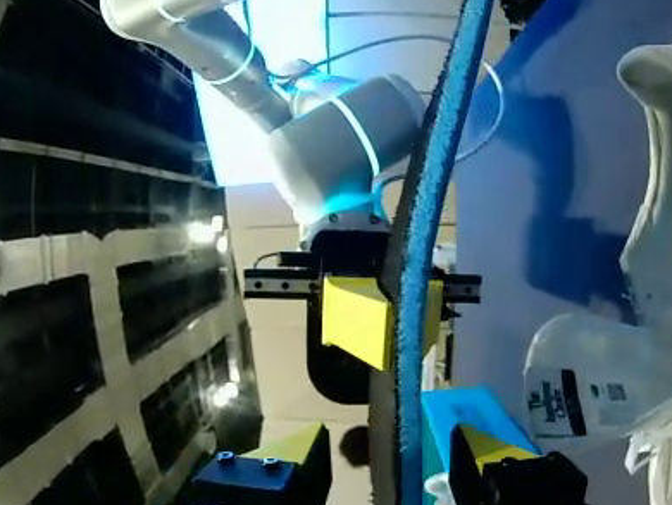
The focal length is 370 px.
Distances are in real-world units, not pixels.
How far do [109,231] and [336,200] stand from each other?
15.009 ft

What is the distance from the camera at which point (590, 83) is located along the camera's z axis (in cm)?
29.5

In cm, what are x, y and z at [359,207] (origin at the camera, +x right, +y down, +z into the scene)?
(2.3, -4.5, 36.1)

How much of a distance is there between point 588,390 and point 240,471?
14.8 centimetres

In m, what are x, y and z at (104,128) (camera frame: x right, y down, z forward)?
(-2.935, -1.587, 3.699)

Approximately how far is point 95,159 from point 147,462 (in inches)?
157.75

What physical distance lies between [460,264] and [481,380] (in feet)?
1.034

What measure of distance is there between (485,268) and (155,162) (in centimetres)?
510.6

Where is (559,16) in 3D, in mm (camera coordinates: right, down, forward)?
(267, -318, 331)

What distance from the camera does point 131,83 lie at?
13.142ft

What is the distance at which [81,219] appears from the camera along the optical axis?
3486 mm

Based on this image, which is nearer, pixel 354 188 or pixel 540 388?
pixel 540 388

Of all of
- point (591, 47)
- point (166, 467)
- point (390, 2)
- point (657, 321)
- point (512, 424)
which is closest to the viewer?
point (657, 321)

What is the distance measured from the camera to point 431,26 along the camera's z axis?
1.825 m

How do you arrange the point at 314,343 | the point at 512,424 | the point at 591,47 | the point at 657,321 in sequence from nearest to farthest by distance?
the point at 657,321
the point at 314,343
the point at 591,47
the point at 512,424

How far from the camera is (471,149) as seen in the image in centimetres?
77.5

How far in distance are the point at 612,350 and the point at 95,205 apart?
15.592ft

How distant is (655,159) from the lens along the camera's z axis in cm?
13.4

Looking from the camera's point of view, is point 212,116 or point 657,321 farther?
point 212,116

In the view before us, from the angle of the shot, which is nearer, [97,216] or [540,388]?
[540,388]

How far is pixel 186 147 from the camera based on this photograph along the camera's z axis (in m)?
5.263

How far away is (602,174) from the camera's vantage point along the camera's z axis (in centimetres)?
29.4

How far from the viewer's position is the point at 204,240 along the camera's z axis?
19.195 ft
